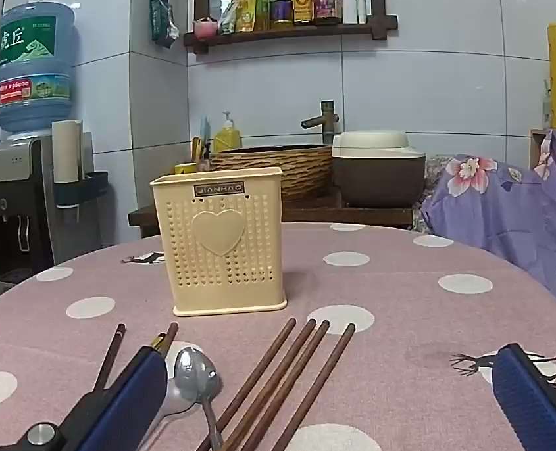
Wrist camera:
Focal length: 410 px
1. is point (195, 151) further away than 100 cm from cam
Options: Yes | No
Yes
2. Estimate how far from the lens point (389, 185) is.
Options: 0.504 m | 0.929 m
0.929 m
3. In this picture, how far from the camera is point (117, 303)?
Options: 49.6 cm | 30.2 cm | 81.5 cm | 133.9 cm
49.6 cm
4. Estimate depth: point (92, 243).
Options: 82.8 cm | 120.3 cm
120.3 cm
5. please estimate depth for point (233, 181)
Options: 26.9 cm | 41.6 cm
41.6 cm
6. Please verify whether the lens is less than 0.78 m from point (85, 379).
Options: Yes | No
Yes
